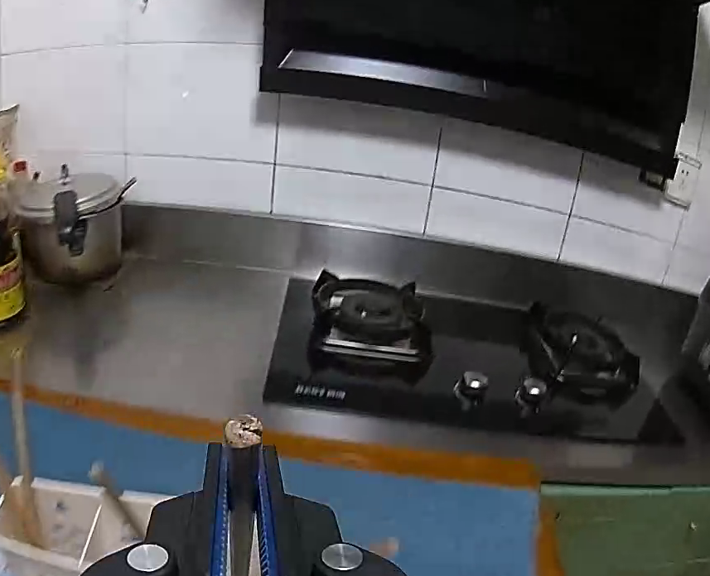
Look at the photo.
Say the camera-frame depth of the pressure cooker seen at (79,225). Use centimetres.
75.7 cm
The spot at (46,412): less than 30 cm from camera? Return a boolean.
false
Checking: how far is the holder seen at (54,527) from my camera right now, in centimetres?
30.0 cm
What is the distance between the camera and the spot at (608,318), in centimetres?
113.6 cm
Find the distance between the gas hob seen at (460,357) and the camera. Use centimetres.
88.4 cm
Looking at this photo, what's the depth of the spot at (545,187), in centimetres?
104.7 cm
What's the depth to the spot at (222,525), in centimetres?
8.3 cm
